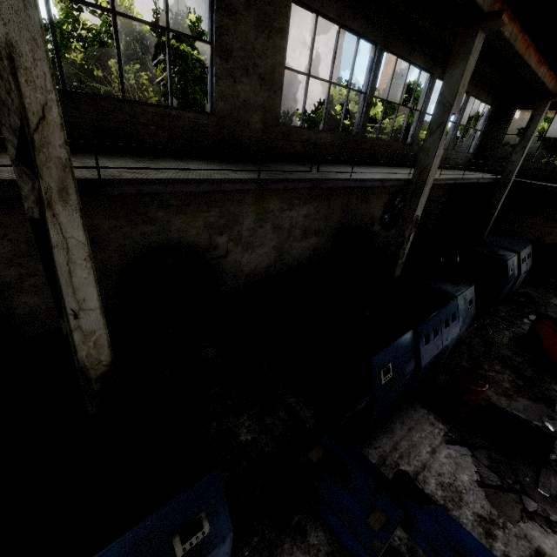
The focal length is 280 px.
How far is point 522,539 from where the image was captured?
4094 millimetres

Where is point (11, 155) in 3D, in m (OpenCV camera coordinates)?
(-2.45, -1.13, 2.56)

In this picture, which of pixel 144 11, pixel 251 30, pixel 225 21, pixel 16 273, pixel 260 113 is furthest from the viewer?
pixel 144 11

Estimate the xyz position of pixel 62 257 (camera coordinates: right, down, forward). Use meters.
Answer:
(-2.44, -0.24, 3.14)

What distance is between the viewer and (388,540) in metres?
2.52

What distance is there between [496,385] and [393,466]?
397cm

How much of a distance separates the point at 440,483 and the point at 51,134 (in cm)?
712

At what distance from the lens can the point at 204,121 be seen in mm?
6363

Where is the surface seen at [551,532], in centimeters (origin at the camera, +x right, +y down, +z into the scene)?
(413, 384, 421)

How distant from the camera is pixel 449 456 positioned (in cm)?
508

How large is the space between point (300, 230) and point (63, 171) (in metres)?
7.84

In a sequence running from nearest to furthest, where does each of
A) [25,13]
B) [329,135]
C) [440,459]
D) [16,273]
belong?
[25,13], [440,459], [16,273], [329,135]

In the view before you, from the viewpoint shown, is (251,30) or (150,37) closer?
(251,30)

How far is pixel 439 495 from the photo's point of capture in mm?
4480

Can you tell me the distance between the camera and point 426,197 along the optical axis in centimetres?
865

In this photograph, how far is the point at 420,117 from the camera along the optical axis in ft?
39.2

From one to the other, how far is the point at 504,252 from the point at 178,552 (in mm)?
13031

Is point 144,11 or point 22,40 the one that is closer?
point 22,40

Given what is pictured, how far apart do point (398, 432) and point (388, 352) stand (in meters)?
1.78

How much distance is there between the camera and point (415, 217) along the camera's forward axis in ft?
29.2

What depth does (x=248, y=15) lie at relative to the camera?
601cm

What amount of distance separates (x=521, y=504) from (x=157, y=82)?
72.2 ft

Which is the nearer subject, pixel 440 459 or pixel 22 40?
pixel 22 40
